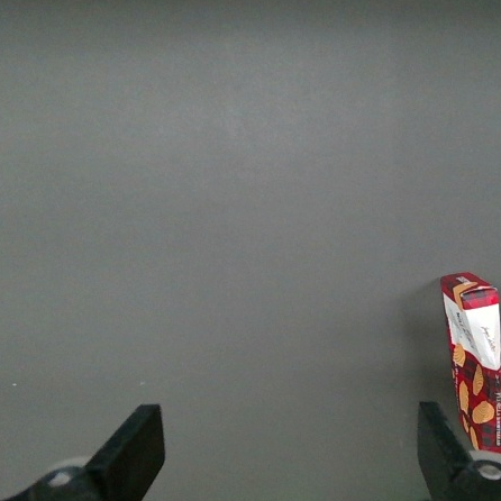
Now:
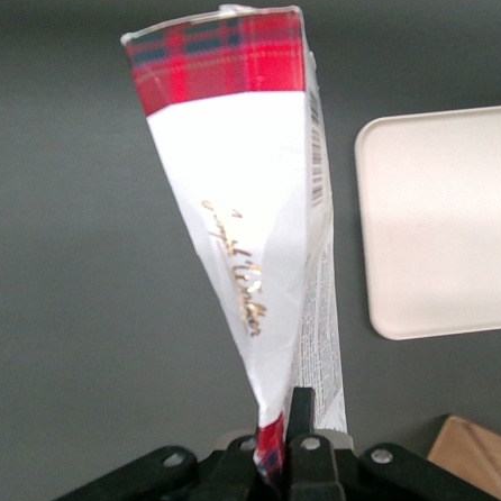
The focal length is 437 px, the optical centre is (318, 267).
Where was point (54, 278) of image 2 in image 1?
[265, 195]
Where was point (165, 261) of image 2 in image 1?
[366, 174]
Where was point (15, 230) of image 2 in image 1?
[231, 153]
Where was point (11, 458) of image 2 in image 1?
[227, 362]
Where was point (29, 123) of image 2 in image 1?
[245, 53]
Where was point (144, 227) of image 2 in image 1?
[346, 143]
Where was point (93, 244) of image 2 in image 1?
[300, 161]
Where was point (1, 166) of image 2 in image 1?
[220, 95]
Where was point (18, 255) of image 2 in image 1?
[234, 176]
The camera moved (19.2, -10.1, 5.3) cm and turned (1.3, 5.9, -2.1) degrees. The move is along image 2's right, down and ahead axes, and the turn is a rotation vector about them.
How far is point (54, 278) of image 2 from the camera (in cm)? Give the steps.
Match in image 1: (265, 195)
Lens distortion: small
Corrected for the turn = (265, 195) rotated by (-1.3, -5.9, 2.1) degrees = (221, 201)
Parallax in x = 221 − 54 = 167 px
Pixels from centre = 221 − 318 = -97 px
Depth = (focal length × move right − pixels from centre × move ahead) / parallax = (437 × 19.2 − (-97) × 5.3) / 167 = (8390.4 − (-514.1)) / 167 = 8904.5 / 167 = 53.3 cm
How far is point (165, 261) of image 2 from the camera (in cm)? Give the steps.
Match in image 1: (366, 174)
Lens distortion: small
Corrected for the turn = (366, 174) rotated by (-1.3, -5.9, 2.1) degrees = (324, 186)
Parallax in x = 324 − 165 = 159 px
Pixels from centre = 324 − 318 = 6 px
Depth = (focal length × move right − pixels from centre × move ahead) / parallax = (437 × 19.2 − 6 × 5.3) / 159 = (8390.4 − 31.8) / 159 = 8358.6 / 159 = 52.6 cm
